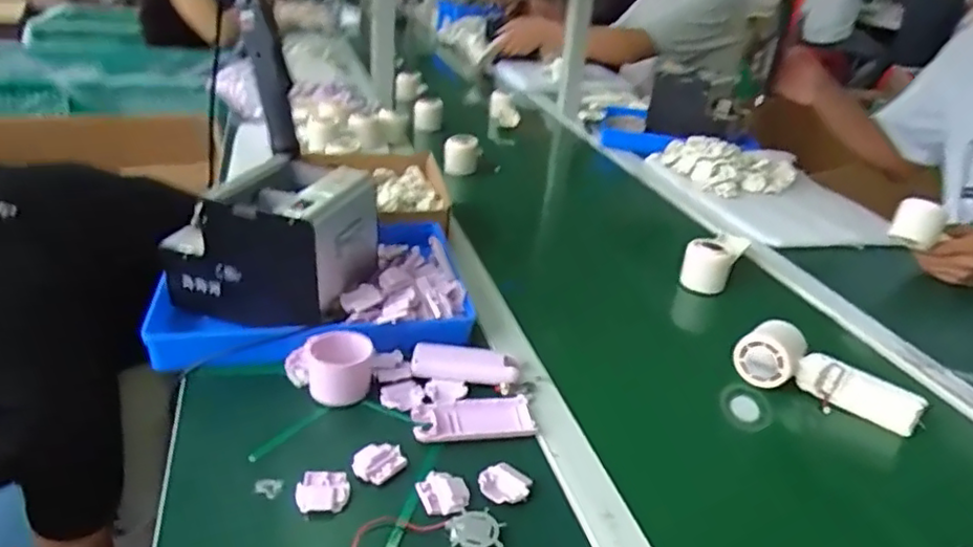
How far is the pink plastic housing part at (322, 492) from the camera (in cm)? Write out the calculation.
Opposite edges: (294, 492), (351, 492)
Actual size ≈ 4.4 cm
Size in pixels = 351 - 294 = 57 px
Focal length ≈ 660 px
Distance from the camera = focal length × actual size / size in pixels = 660 × 4.4 / 57 = 50.9 cm
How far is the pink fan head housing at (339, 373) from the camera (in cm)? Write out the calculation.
Opposite edges: (339, 330), (339, 407)
Actual size ≈ 7.1 cm
Size in pixels = 407 - 330 = 77 px
Distance from the camera = focal length × actual size / size in pixels = 660 × 7.1 / 77 = 60.9 cm
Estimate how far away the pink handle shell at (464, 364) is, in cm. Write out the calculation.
Opposite edges: (411, 358), (519, 370)
Actual size ≈ 10.6 cm
Size in pixels = √((519 - 411)² + (370 - 358)²) = 109 px
Distance from the camera = focal length × actual size / size in pixels = 660 × 10.6 / 109 = 64.2 cm
